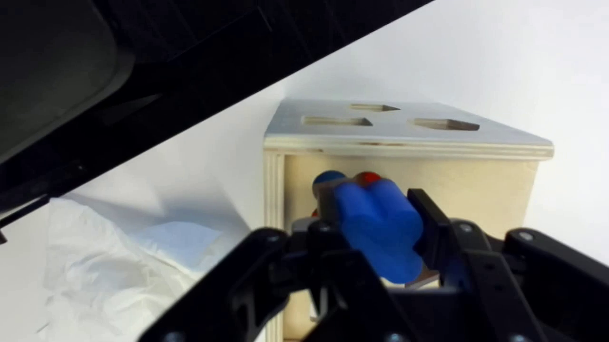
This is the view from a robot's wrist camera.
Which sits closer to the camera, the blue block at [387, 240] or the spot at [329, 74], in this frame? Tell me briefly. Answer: Closer: the blue block at [387, 240]
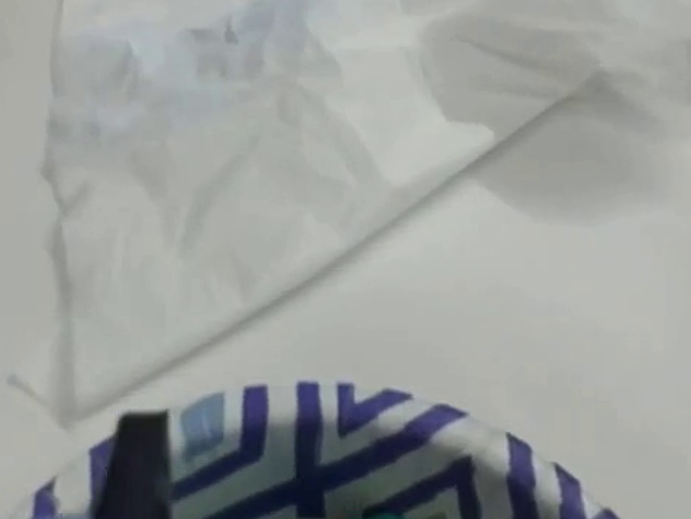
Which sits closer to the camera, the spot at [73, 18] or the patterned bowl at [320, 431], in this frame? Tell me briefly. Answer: Closer: the patterned bowl at [320, 431]
